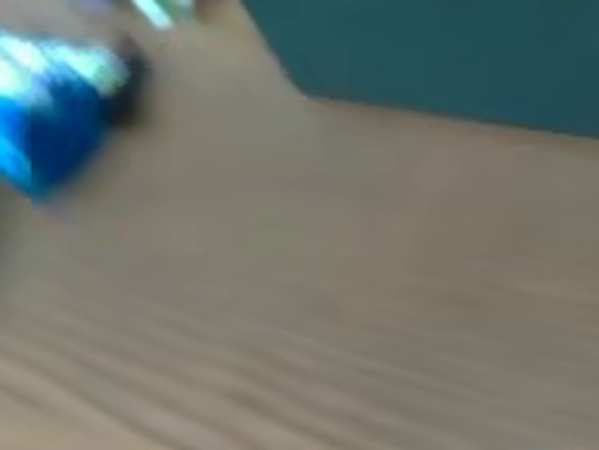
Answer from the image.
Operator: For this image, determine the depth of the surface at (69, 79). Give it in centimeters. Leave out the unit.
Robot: 46.3
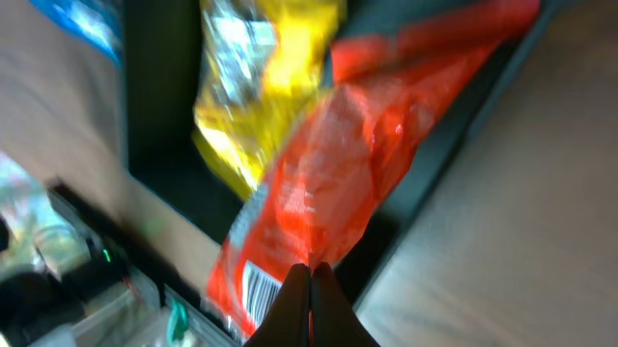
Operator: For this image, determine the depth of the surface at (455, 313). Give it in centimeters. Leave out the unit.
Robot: 22.2
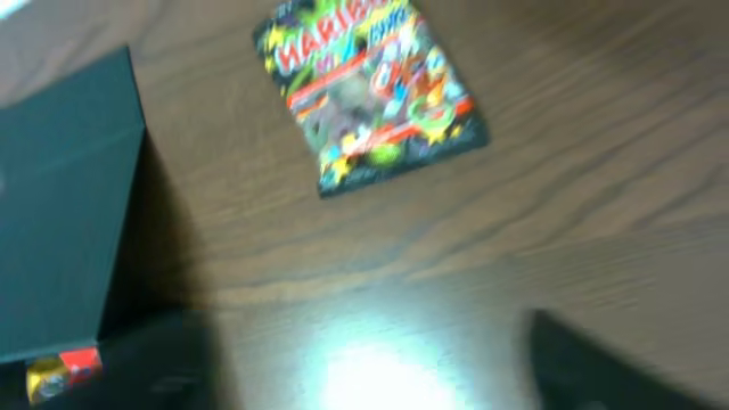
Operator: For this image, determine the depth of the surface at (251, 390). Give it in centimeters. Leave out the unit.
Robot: 30.6
